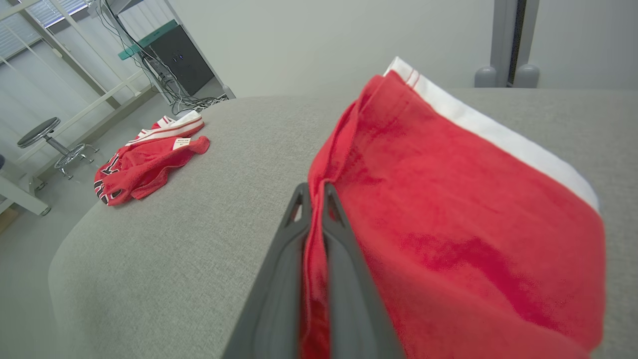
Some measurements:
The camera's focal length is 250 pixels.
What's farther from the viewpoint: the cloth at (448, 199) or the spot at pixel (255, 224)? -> The spot at pixel (255, 224)
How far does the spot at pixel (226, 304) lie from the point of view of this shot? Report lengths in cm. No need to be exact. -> 20 cm
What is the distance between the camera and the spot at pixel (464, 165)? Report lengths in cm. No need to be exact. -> 17 cm
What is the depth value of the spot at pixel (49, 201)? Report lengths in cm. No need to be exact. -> 181 cm
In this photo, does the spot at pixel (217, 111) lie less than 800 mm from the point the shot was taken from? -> Yes
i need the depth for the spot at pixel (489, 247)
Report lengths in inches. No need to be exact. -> 5 in
